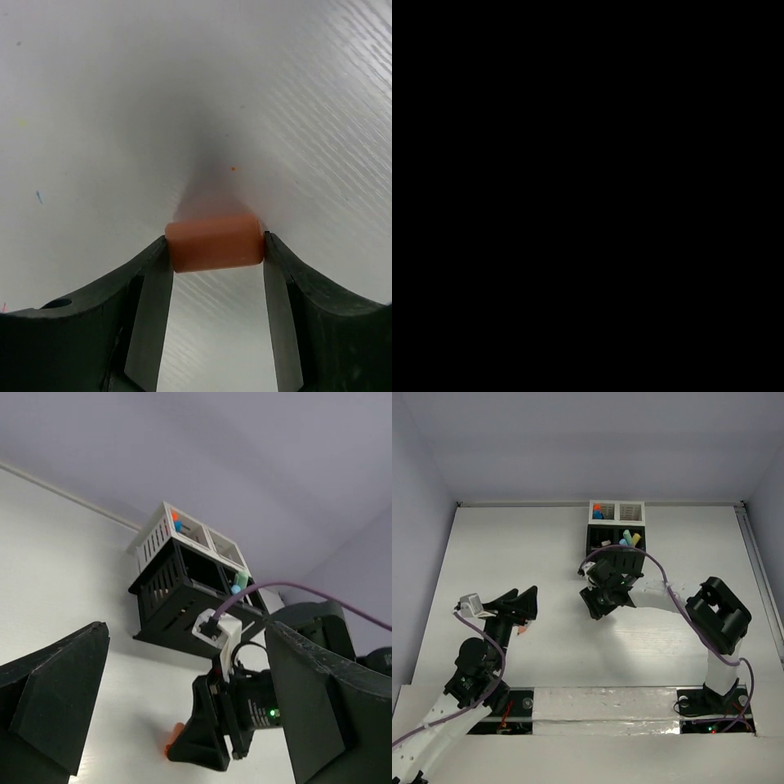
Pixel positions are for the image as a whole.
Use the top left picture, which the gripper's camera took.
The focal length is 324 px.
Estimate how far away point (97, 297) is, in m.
0.077
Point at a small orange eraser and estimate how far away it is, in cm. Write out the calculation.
Position in the image: (214, 241)
Opposite edges: (211, 217), (219, 269)
Span in pixels = sqrt((219 - 211)^2 + (269 - 217)^2) = 53 px
Physical span ≈ 2.3 cm
Distance from the camera = focal length * physical span / span in pixels = 324 * 2.3 / 53 = 14.1 cm
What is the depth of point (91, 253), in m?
0.173
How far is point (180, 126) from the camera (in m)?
0.143
